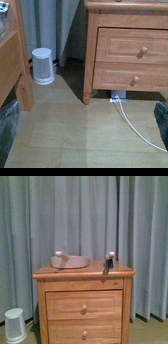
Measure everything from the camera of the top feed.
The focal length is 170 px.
[INFO] breadth of the small white heater near (42, 65): 12.4 centimeters
[INFO] the small white heater near (42, 65) size along longest axis: 22.6 centimeters
